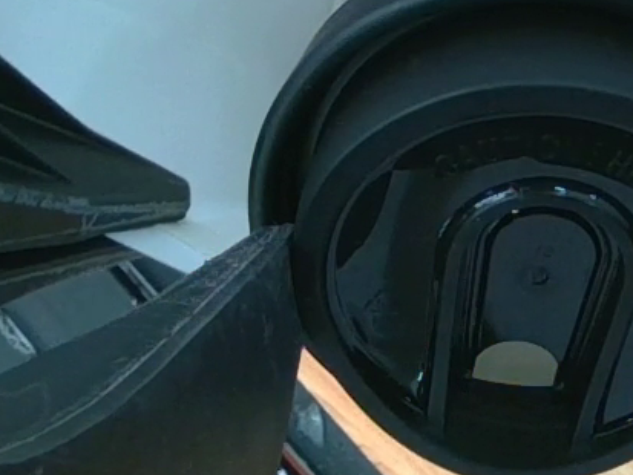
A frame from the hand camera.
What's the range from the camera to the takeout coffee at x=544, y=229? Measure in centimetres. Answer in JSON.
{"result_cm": 13.6}
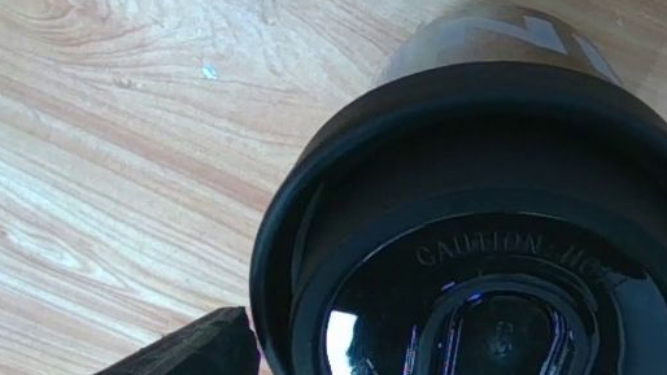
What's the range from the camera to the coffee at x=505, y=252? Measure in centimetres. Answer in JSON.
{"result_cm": 12.4}
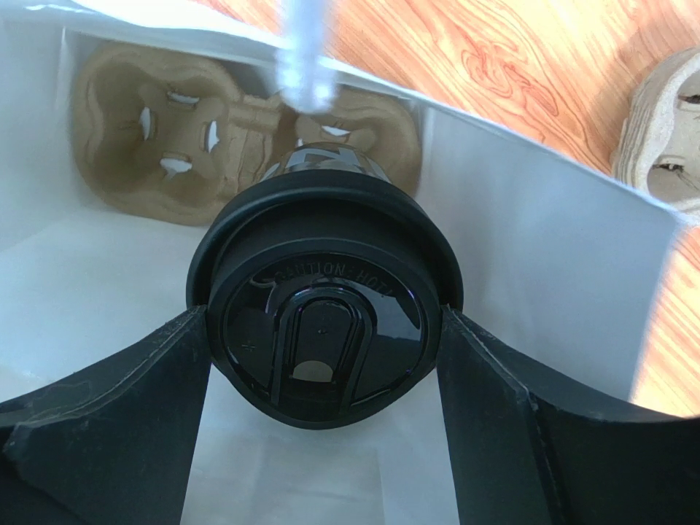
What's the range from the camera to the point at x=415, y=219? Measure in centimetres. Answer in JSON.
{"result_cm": 13.6}
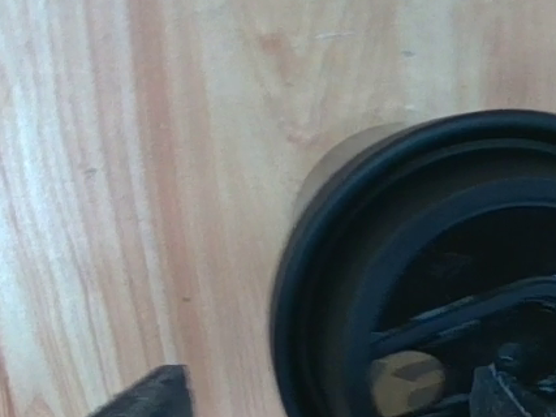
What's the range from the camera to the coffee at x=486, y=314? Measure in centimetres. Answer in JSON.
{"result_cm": 14.8}
